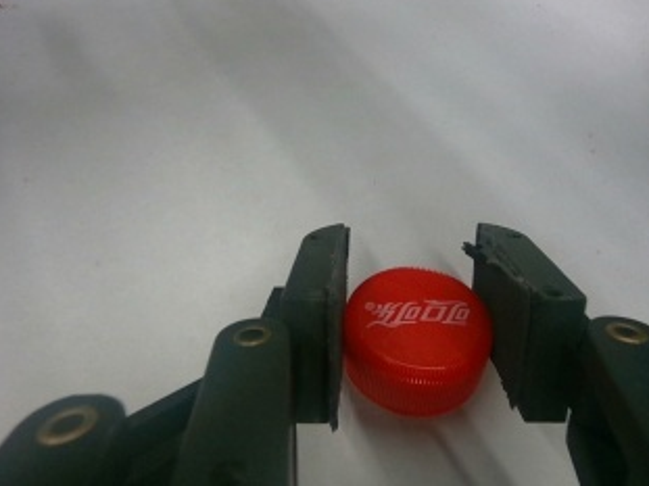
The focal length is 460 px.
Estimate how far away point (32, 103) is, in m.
0.148
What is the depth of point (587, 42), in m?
0.149
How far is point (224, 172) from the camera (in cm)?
13.0
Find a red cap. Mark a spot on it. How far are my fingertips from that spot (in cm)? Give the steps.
Where the fingertips would meet: pixel (406, 261), depth: about 11.2 cm
Red cap: pixel (414, 338), depth: about 7.5 cm
Forward = object depth - fingertip depth = 7.5 - 11.2 = -3.7 cm
Right of the fingertips: about -0.2 cm
Down from the fingertips: about 1.1 cm
Total distance = sqrt(forward^2 + right^2 + down^2) = sqrt((-3.7)^2 + (-0.2)^2 + 1.1^2) = 3.9 cm
